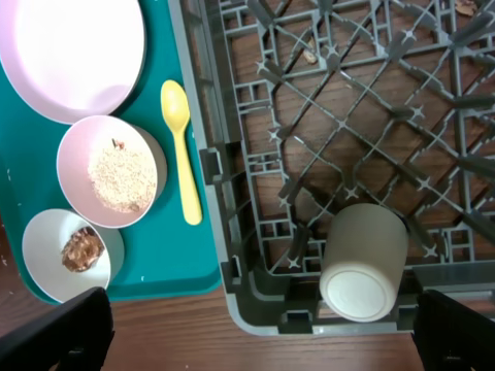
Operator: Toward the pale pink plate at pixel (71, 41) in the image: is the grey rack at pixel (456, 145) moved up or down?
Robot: Up
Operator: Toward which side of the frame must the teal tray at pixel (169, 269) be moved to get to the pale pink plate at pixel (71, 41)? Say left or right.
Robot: Left
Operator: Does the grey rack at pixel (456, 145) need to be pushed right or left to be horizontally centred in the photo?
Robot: Left
